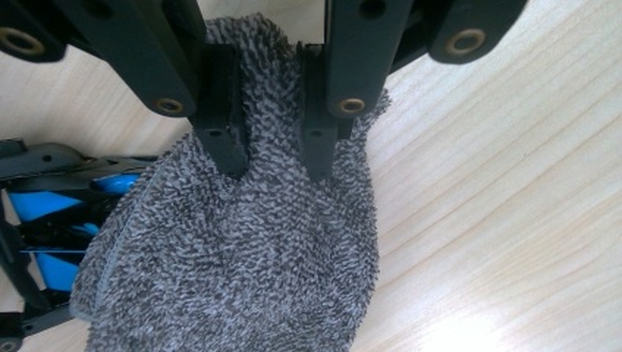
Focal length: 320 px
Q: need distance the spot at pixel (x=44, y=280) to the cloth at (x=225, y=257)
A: 11.0 centimetres
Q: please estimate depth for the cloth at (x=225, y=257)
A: 11.0 centimetres
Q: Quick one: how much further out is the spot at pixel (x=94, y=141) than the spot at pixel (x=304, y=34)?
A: 2.5 centimetres
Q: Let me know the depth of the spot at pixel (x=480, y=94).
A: 13.2 centimetres
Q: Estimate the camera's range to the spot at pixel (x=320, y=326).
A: 13.1 centimetres
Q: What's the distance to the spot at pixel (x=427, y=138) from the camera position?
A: 14.1 centimetres
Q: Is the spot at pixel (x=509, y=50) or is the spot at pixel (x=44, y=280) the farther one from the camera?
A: The spot at pixel (x=44, y=280)
